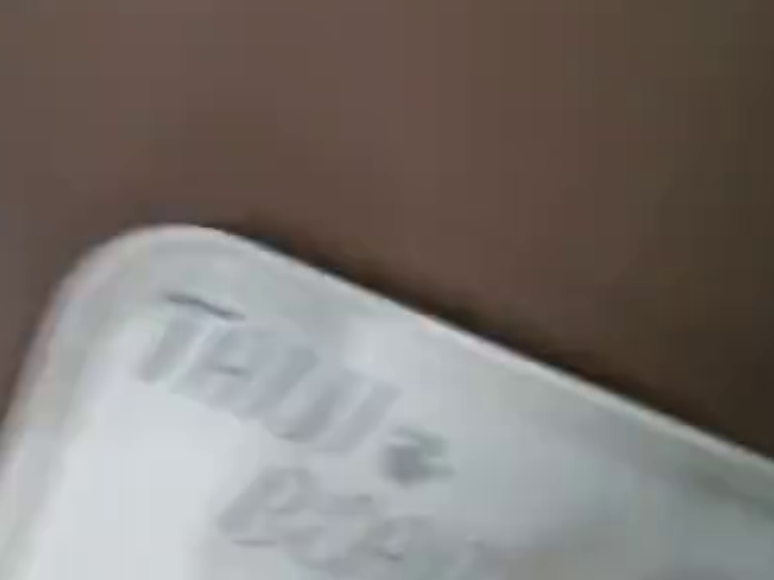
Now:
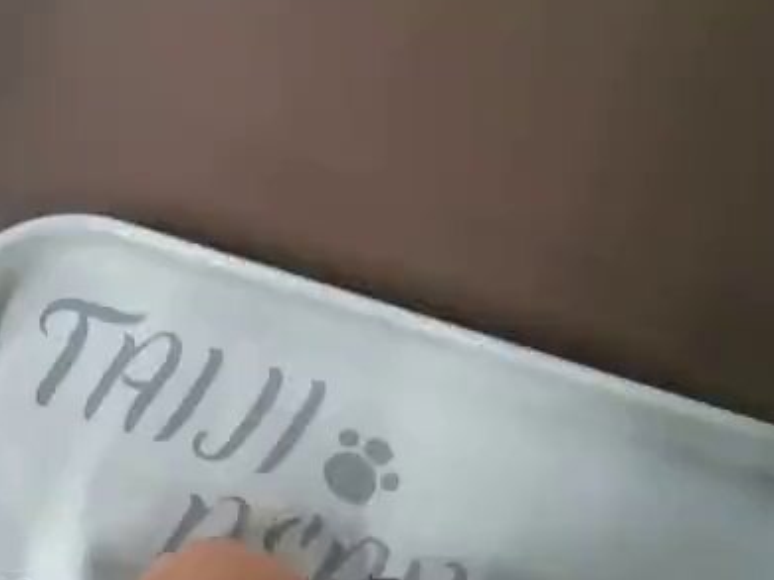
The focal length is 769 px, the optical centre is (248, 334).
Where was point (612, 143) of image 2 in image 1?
[670, 200]
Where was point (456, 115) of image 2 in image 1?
[535, 162]
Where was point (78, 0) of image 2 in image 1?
[209, 27]
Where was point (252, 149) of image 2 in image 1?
[352, 176]
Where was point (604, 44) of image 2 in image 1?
[675, 110]
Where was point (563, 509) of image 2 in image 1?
[584, 509]
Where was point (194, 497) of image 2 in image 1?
[267, 468]
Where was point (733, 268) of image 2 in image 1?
[760, 319]
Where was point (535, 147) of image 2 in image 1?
[601, 197]
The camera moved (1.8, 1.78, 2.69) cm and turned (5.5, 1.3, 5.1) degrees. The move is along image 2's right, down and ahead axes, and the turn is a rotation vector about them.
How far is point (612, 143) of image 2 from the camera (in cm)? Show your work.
Same point in image 1: (670, 200)
Lens distortion: small
Without the rotation = (670, 200) rotated by (-5.5, -1.3, -5.1) degrees = (632, 241)
Shift in y = 241 - 143 = 98 px
Pixels from centre = 241 - 334 = -93 px
Depth = (focal length * move down - pixels from centre * move ahead) / shift = (769 * 1.78 - (-93) * 2.69) / 98 = (1368.82 - (-250.17)) / 98 = 1618.99 / 98 = 16.5 cm
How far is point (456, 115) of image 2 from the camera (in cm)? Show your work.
Same point in image 1: (535, 162)
Lens distortion: small
Without the rotation = (535, 162) rotated by (-5.5, -1.3, -5.1) degrees = (498, 216)
Shift in y = 216 - 115 = 101 px
Pixels from centre = 216 - 334 = -118 px
Depth = (focal length * move down - pixels from centre * move ahead) / shift = (769 * 1.78 - (-118) * 2.69) / 101 = (1368.82 - (-317.42)) / 101 = 1686.24 / 101 = 16.7 cm
